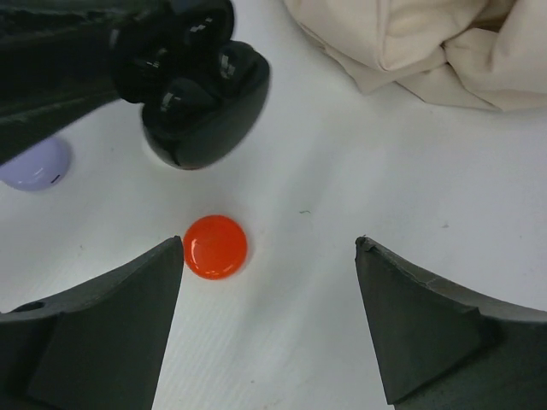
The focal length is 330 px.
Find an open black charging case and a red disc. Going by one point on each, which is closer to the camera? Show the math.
Open black charging case: pixel (209, 128), depth ≈ 9.9 cm
Red disc: pixel (215, 246), depth ≈ 24.4 cm
Compare the depths: 9.9 < 24.4
Closer: open black charging case
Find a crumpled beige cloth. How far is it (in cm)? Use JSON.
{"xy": [427, 43], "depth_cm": 24.3}
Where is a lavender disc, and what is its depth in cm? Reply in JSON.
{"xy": [33, 163], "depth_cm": 24.5}
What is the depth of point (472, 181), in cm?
30.0
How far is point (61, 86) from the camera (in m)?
0.09
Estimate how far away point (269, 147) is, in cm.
28.6
